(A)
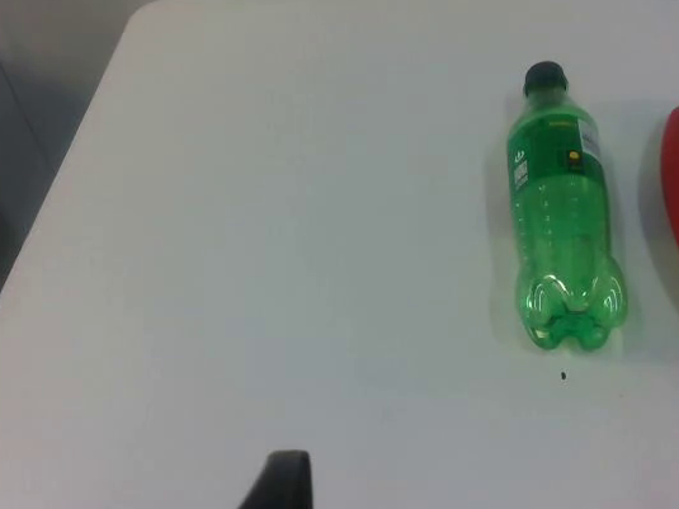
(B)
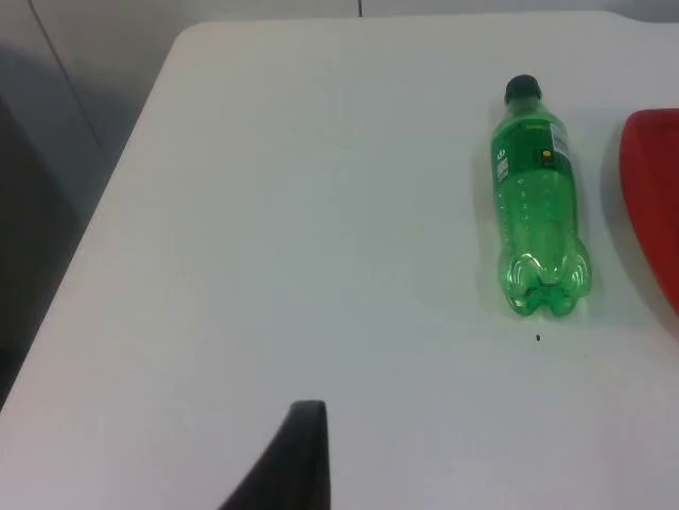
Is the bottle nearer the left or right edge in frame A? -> right
